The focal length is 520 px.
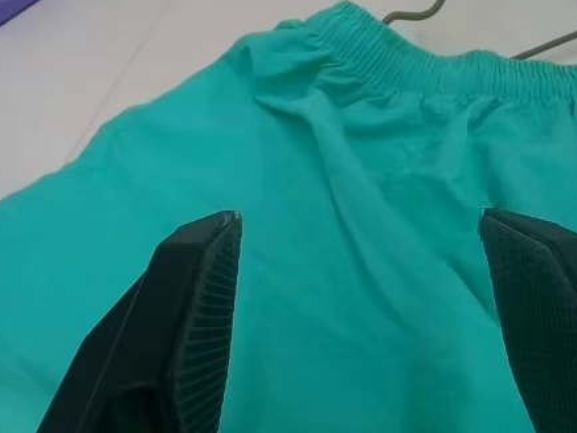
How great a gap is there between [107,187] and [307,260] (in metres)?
0.124

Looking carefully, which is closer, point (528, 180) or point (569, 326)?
point (569, 326)

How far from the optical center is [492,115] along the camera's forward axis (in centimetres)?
24.0

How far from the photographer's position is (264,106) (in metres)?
0.276

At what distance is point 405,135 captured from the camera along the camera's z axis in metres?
0.250

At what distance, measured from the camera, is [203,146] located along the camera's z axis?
0.894ft

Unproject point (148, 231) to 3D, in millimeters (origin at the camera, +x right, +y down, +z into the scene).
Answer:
(-65, 7, 250)

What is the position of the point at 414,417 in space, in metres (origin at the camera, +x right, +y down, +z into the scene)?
(0.040, 0.063, 0.166)

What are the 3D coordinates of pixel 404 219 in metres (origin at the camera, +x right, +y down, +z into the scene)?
(0.049, 0.001, 0.217)

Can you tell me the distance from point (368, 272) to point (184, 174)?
0.112 meters

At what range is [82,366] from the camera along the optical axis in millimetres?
67

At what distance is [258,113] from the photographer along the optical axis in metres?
0.274

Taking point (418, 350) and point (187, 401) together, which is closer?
point (187, 401)

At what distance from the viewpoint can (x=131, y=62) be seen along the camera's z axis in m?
0.386

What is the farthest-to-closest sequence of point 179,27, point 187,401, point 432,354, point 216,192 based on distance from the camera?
point 179,27 → point 216,192 → point 432,354 → point 187,401

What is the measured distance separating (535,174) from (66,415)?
0.198m

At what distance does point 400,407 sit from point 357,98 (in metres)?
0.156

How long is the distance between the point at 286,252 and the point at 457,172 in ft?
0.264

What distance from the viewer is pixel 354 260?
209mm

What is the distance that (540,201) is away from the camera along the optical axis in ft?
0.654

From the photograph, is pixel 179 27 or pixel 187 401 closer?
pixel 187 401

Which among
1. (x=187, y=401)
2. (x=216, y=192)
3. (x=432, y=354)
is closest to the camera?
(x=187, y=401)

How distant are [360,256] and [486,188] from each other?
0.202 ft
